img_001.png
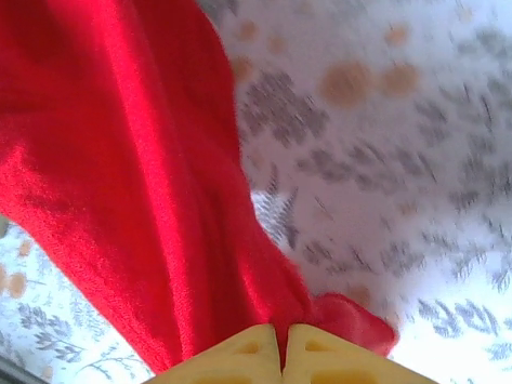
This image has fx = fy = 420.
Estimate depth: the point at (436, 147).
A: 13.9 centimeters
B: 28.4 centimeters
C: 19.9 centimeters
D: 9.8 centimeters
B
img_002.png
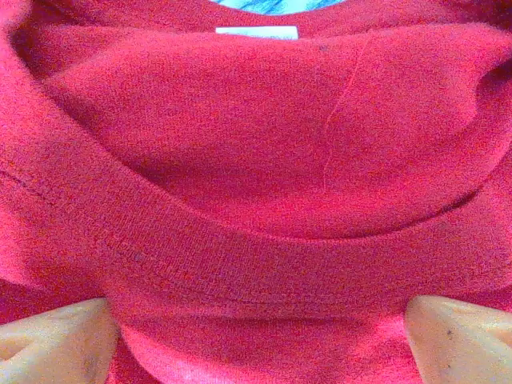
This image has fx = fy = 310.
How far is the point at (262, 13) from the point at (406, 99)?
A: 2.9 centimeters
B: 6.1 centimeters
B
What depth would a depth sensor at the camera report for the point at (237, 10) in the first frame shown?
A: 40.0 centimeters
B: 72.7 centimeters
A
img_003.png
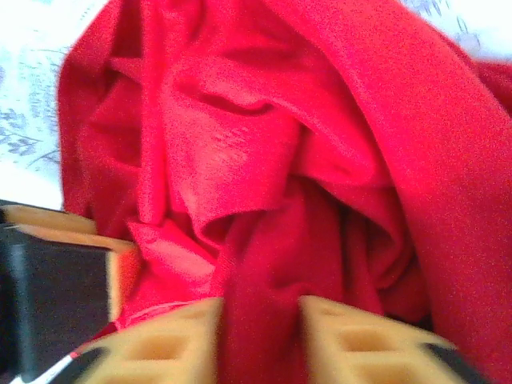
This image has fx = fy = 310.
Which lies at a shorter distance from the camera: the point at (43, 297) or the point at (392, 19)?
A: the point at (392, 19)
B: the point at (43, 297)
A
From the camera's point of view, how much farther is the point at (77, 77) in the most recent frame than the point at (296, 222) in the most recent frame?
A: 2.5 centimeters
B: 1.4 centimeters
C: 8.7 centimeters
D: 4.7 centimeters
C
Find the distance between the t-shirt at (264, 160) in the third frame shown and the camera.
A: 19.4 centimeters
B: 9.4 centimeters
B
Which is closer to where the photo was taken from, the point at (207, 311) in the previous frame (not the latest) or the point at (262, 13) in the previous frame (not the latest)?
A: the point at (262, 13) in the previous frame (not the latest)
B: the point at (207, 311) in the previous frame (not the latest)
B
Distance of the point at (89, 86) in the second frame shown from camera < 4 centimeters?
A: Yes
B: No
B
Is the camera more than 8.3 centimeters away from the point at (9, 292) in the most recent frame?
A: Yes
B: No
A
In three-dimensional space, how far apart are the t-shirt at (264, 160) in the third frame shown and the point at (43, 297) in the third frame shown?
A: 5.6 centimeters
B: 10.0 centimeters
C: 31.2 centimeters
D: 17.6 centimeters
B
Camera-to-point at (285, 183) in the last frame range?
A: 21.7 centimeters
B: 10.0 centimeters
B
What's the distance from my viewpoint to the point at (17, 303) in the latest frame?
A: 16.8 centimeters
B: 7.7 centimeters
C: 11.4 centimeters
C
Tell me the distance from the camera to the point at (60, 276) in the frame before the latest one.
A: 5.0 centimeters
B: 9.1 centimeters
B
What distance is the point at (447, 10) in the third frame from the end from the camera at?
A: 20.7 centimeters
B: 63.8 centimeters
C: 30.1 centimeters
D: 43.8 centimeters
C
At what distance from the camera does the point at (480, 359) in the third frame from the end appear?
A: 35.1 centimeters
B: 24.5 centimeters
B
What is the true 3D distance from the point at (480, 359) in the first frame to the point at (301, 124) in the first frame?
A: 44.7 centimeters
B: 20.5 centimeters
B
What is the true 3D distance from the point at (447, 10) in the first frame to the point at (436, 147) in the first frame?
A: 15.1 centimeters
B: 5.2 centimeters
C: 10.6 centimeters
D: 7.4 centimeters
C
